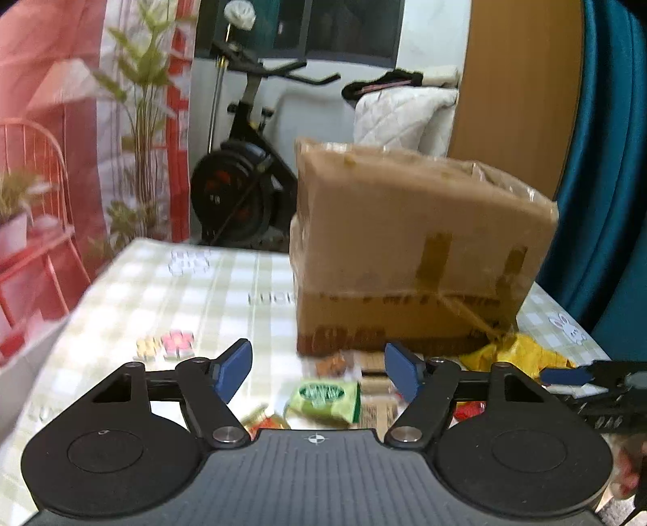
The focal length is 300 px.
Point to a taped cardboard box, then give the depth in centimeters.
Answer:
(404, 242), 26.5 centimeters

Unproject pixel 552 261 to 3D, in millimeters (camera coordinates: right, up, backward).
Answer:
(630, 31, -627)

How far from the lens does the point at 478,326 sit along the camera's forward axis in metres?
0.328

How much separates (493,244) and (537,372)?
0.158 m

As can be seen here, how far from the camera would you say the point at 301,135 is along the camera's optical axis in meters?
1.374

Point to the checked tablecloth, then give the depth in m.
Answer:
(161,304), 0.389 m

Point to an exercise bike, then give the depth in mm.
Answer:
(242,182), 1242 mm

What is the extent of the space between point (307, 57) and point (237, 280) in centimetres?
140.2

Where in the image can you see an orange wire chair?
[39,206]

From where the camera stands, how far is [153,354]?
31.3 cm

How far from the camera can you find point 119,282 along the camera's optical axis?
1.356ft

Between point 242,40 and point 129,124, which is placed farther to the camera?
point 242,40

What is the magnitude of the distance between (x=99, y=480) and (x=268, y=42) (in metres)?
1.845

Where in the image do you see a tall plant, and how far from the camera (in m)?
[149,101], 0.739 m

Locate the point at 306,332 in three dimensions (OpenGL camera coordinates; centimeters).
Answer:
(-1.2, -6.5, -32.1)

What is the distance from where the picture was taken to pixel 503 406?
2.46 inches

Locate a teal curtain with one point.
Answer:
(607, 161)

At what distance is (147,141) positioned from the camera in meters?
0.807

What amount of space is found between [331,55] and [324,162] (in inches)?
56.39

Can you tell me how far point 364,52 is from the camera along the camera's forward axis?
118.4 cm

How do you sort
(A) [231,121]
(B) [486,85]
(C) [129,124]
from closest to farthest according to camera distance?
1. (B) [486,85]
2. (C) [129,124]
3. (A) [231,121]

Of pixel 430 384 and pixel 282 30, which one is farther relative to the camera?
pixel 282 30

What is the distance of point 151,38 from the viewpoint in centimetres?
61.1
